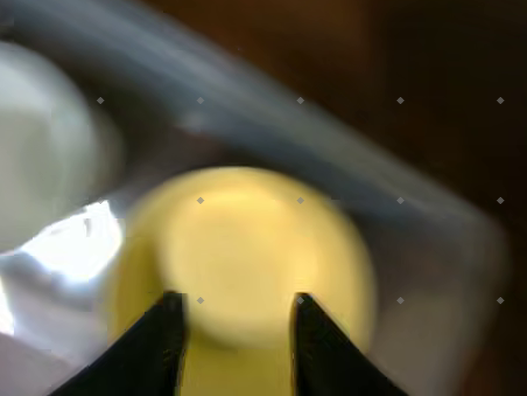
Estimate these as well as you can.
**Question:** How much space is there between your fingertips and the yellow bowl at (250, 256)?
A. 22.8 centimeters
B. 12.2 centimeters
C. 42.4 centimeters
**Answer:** B

